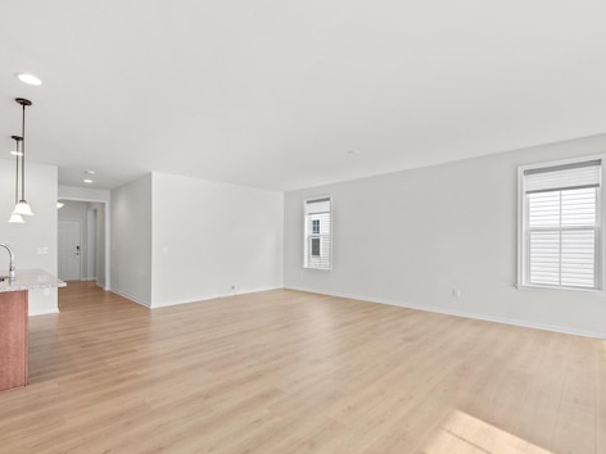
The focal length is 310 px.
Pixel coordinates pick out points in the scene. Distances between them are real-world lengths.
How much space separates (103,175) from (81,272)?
502cm

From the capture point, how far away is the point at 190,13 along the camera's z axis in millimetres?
1879

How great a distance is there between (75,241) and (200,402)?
9.18 meters

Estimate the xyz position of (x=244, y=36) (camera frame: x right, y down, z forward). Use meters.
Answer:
(-0.41, -1.24, 2.12)

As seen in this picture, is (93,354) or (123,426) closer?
(123,426)

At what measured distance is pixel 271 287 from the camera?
26.3 ft

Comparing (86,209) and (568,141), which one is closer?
(568,141)

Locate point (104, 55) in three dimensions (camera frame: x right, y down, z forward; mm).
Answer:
(-1444, -1228, 2180)

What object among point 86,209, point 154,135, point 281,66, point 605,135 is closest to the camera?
point 281,66

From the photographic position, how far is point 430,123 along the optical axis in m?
3.90

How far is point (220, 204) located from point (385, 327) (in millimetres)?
4265

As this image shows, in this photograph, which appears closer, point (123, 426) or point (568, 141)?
point (123, 426)

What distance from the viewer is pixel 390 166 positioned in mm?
5930

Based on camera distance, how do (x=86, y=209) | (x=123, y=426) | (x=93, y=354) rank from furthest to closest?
(x=86, y=209), (x=93, y=354), (x=123, y=426)

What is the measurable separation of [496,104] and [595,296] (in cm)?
300

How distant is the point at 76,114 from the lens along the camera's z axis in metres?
3.08

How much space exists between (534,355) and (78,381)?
4639 millimetres

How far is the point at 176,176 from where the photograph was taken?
19.7 feet

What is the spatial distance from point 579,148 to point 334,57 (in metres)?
4.09

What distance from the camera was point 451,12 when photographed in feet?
6.83

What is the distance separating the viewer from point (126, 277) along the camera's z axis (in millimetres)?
6418

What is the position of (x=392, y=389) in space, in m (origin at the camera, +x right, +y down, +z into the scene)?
(0.73, 1.39, 2.66)

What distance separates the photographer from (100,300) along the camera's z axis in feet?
19.4
